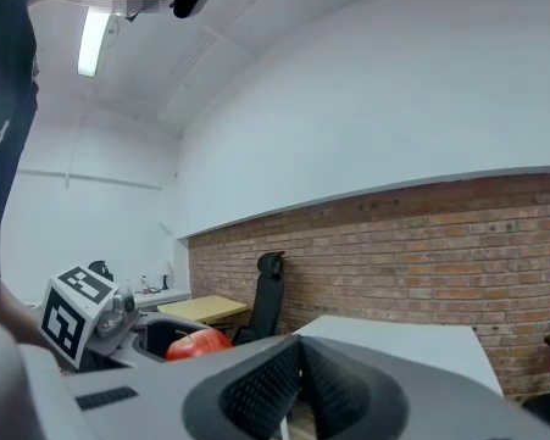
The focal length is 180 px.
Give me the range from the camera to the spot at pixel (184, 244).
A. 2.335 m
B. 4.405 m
A. 2.335 m
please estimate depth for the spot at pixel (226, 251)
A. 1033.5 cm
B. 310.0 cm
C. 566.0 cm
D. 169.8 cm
D. 169.8 cm
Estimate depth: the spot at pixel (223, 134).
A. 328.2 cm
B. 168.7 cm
B. 168.7 cm
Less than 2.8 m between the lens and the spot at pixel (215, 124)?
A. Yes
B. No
A. Yes
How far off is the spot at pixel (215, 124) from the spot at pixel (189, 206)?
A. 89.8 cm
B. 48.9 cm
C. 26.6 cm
A. 89.8 cm
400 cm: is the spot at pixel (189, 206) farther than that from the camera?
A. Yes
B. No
B. No
